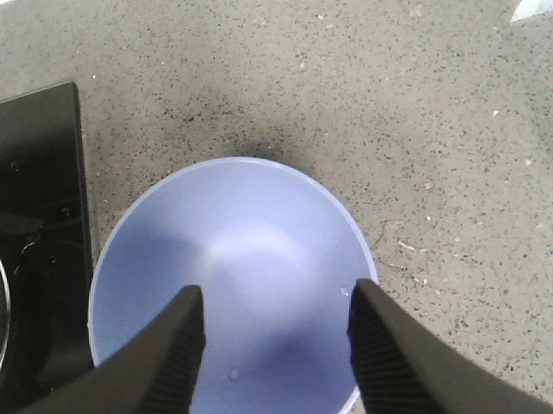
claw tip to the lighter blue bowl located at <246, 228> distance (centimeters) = 17.4
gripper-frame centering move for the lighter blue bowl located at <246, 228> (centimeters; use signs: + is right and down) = [-2.1, 5.0]
